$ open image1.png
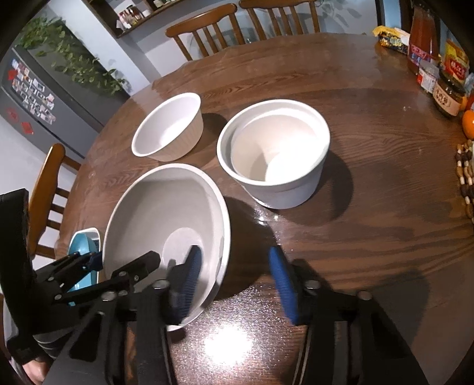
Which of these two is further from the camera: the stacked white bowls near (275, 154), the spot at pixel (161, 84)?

The spot at pixel (161, 84) is further.

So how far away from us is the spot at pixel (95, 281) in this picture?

6.6 in or so.

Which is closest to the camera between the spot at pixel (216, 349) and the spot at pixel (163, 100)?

The spot at pixel (216, 349), it seems.

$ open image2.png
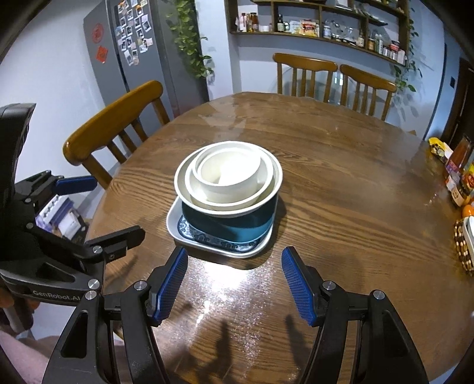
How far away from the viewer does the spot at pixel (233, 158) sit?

I'd say 9.8 in.

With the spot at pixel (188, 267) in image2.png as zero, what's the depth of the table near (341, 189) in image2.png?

by 2.7 in

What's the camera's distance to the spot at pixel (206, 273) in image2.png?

8.6 in, roughly.

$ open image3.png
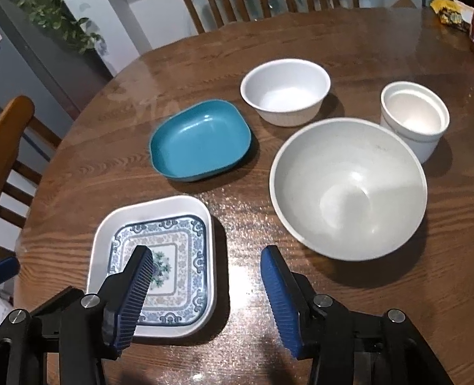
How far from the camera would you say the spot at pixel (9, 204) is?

Looks like 33.7 in.

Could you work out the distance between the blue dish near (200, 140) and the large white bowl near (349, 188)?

Estimated: 7.9 in.

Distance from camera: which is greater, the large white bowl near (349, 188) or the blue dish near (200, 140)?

The blue dish is further away.

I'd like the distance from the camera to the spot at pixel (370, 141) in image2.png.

That's 15.6 in.

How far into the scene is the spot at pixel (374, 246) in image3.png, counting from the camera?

7.6 in, roughly.

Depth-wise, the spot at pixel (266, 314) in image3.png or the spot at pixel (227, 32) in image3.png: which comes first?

The closer one is the spot at pixel (266, 314) in image3.png.

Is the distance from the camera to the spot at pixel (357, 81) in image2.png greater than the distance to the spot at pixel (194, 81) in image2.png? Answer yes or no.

No

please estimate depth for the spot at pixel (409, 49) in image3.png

Roughly 14.4 in.

